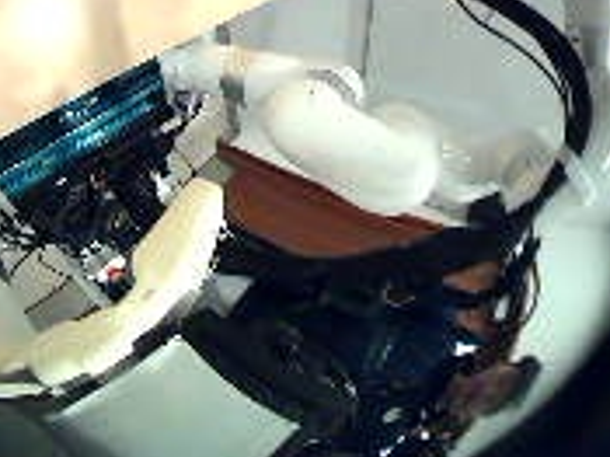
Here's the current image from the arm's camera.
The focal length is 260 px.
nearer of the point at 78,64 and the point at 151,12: The point at 78,64
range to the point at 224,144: 1815 mm
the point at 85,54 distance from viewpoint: 194 mm
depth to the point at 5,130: 174 mm
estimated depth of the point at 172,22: 271 mm
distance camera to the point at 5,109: 158 mm
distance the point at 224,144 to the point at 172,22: 1612 mm
